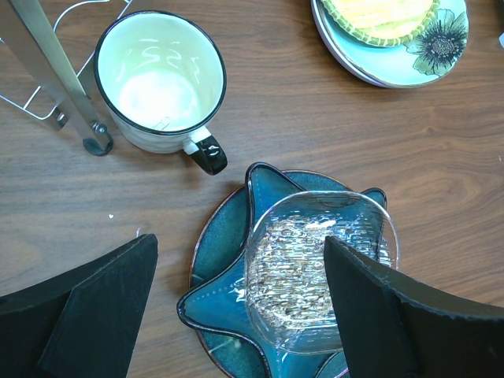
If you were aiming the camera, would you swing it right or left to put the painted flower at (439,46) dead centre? right
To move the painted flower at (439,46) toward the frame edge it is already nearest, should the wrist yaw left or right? left
